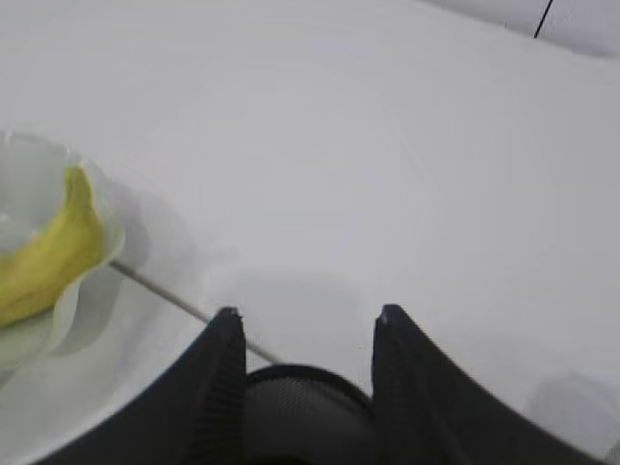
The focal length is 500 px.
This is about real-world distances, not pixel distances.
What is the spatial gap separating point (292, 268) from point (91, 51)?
1.225 feet

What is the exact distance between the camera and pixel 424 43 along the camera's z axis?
2.070 ft

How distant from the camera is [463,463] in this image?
63 millimetres

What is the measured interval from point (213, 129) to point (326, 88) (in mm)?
141

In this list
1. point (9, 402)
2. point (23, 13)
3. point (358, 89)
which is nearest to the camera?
point (9, 402)

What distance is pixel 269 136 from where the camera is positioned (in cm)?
48.2

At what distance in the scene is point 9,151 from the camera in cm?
36.6

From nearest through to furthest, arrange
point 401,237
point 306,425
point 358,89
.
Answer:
point 306,425, point 401,237, point 358,89

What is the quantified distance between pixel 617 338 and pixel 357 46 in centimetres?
42.7

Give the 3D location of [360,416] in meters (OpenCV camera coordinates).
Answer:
(0.022, 0.078, 0.217)

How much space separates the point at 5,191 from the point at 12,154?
0.091ft

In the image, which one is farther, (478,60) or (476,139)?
(478,60)

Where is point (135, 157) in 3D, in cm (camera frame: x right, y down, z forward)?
(-15.6, -6.7, 44.8)

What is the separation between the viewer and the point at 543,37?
0.68 m

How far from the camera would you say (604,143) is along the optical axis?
20.24 inches

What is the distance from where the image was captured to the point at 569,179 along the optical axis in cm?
47.2

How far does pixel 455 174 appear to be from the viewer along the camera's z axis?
464 mm

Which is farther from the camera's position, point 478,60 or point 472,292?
point 478,60

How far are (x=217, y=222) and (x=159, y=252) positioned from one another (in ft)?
0.17

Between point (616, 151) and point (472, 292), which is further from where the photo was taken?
point (616, 151)

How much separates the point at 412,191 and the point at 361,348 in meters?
0.17

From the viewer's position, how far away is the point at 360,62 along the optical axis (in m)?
0.59

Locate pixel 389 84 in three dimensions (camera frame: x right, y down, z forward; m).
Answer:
(0.089, -0.166, 0.560)
